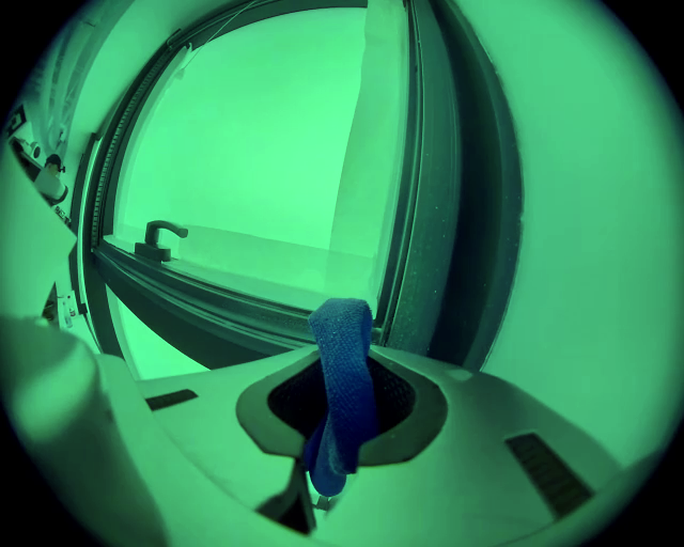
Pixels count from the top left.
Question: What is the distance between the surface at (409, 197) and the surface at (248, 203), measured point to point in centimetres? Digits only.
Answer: 18.9

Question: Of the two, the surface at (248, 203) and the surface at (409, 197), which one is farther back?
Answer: surface at (248, 203)

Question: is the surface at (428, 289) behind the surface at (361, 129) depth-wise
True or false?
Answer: false

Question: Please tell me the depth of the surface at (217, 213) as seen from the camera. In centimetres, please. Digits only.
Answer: 18.7

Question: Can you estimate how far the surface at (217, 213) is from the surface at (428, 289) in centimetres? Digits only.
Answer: 26.6

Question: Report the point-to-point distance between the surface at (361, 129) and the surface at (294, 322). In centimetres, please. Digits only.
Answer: 21.7

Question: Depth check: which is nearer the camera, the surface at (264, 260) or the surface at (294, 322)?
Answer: surface at (294, 322)

